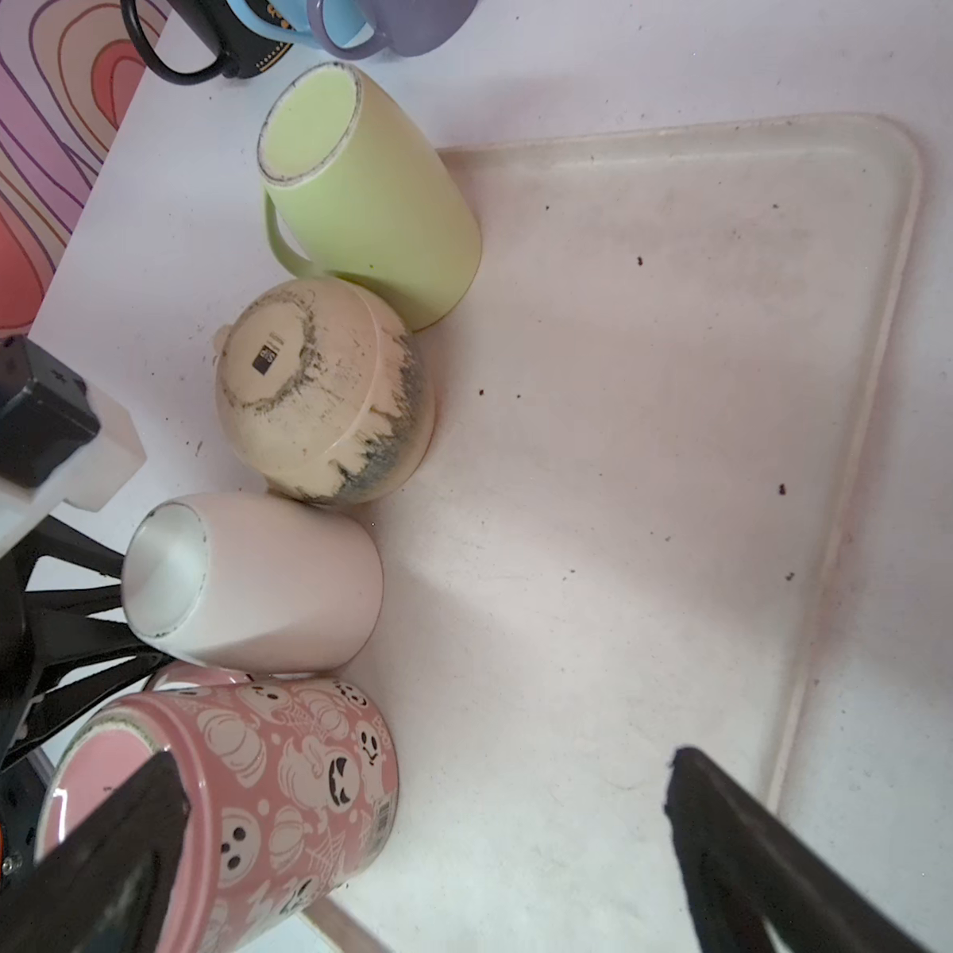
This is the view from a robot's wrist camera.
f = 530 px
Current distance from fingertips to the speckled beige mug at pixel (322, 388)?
155mm

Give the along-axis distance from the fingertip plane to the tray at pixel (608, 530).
134mm

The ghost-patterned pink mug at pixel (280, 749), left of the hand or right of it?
left

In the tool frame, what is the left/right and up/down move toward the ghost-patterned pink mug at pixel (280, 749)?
48mm left, 86mm down

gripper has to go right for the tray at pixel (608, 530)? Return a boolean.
true

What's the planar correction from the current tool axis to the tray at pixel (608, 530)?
86mm right, 37mm down

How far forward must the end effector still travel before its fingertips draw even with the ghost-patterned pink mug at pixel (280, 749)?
72mm

